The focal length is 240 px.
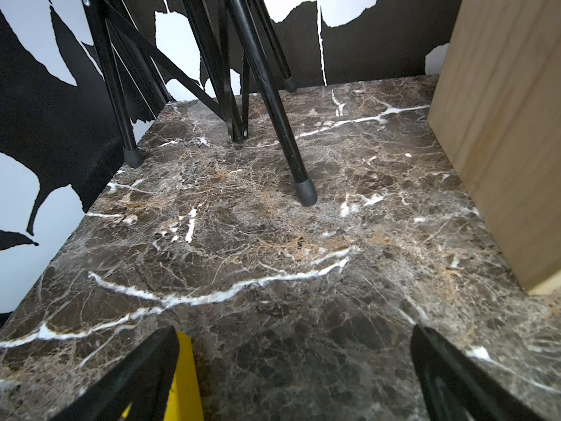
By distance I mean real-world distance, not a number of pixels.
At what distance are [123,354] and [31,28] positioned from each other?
32.8 centimetres

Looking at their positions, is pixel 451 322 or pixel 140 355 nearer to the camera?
pixel 140 355

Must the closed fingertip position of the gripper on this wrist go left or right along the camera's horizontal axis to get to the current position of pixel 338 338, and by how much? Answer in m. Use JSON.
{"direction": "right", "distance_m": 0.031}

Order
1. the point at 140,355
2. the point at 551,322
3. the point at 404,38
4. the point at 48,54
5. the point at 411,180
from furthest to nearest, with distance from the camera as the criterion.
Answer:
the point at 404,38 → the point at 48,54 → the point at 411,180 → the point at 551,322 → the point at 140,355

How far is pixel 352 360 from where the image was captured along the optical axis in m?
0.143

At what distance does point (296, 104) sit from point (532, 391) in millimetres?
345

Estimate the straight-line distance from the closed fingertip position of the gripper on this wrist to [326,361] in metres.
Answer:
0.066

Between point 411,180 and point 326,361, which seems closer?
point 326,361

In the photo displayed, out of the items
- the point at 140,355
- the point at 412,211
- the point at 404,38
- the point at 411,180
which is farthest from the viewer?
the point at 404,38

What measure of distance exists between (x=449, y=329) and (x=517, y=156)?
11.5cm

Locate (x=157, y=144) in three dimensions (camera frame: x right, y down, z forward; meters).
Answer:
(-0.167, -0.086, 0.335)

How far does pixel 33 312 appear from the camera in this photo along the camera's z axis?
0.676 feet

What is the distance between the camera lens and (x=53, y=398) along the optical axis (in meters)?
0.164

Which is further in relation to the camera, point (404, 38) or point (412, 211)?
point (404, 38)

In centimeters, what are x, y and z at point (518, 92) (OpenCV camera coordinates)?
(15.5, -7.2, 14.1)

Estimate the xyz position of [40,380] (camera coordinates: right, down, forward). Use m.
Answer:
(-0.159, 0.106, 0.172)

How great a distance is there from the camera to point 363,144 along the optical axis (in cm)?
26.2

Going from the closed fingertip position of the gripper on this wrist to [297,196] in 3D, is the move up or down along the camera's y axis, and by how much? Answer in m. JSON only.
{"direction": "up", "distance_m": 0.061}

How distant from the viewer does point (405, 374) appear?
0.438ft

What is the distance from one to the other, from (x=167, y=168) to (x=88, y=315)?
0.161m

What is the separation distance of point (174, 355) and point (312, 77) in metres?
0.395

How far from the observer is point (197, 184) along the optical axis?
269 millimetres

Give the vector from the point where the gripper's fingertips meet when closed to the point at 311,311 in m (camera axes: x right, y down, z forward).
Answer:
(0.015, 0.018, 0.068)

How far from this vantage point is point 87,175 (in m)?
0.317

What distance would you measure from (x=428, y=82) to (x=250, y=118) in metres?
0.260

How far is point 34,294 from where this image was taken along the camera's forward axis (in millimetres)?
217

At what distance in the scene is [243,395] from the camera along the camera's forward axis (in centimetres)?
14.4
